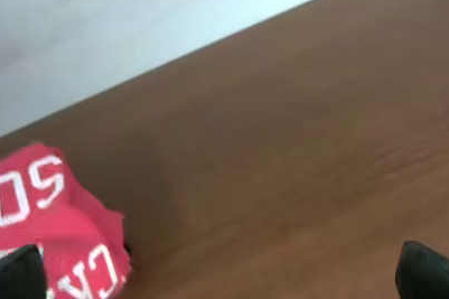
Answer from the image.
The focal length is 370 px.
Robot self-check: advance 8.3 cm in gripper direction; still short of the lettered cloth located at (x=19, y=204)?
yes
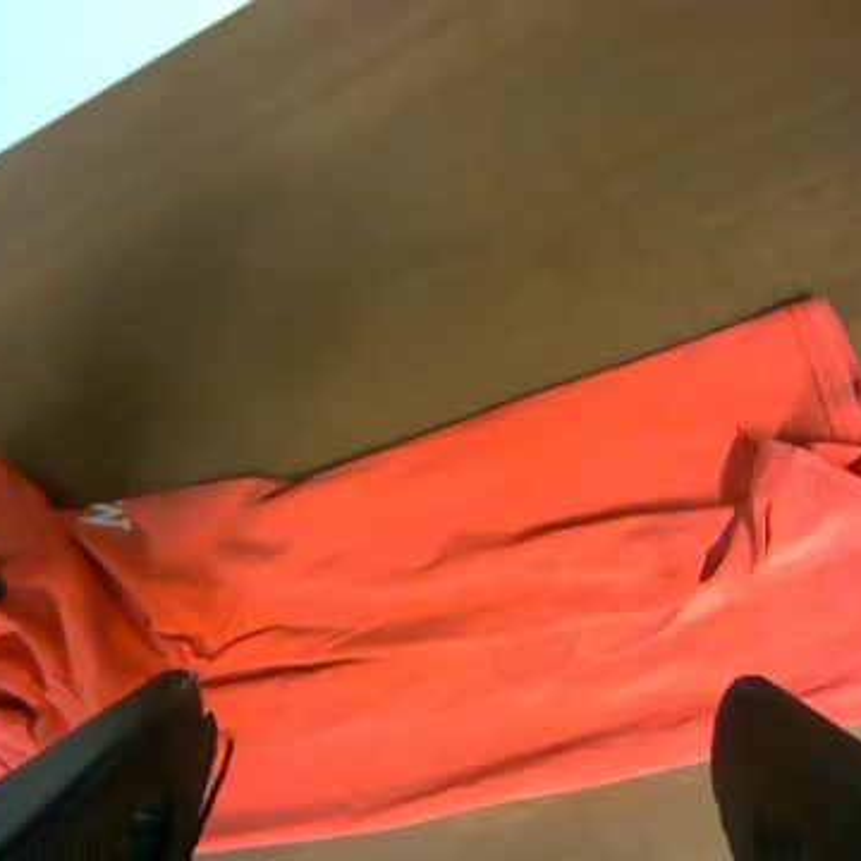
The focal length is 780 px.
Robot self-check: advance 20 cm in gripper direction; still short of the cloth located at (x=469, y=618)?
yes
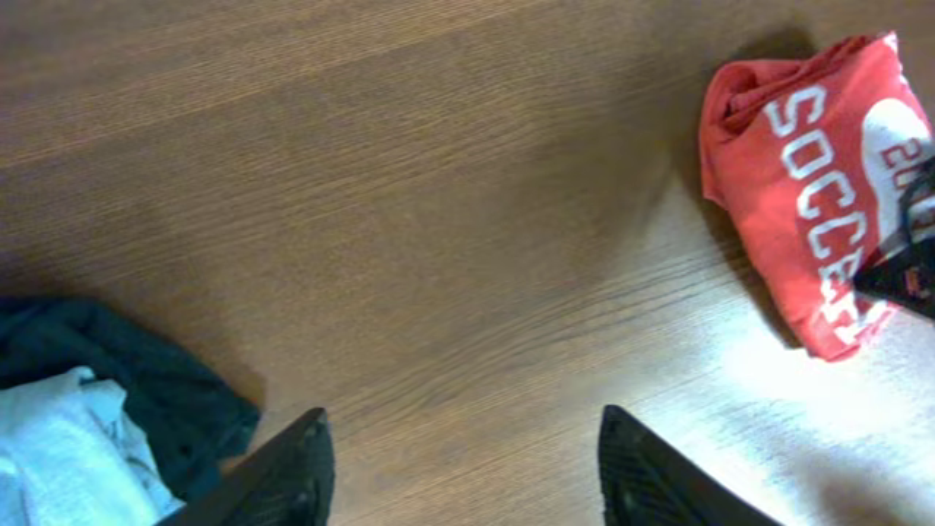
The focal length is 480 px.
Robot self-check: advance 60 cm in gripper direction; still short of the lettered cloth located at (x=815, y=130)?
no
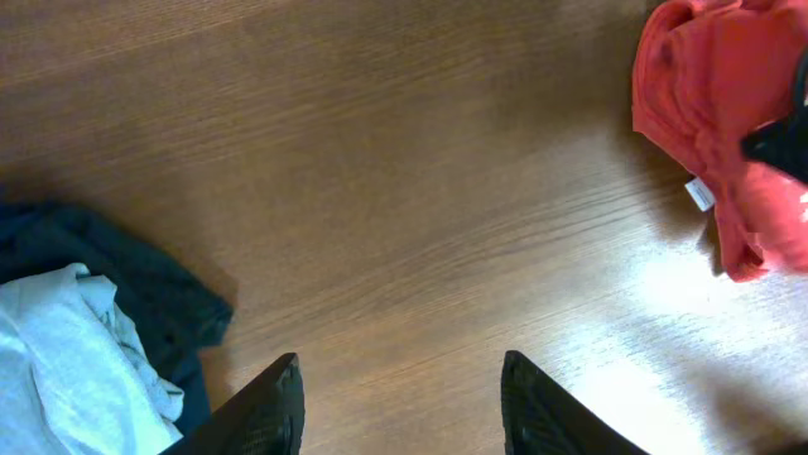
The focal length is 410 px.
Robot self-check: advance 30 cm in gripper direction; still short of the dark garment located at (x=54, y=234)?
no
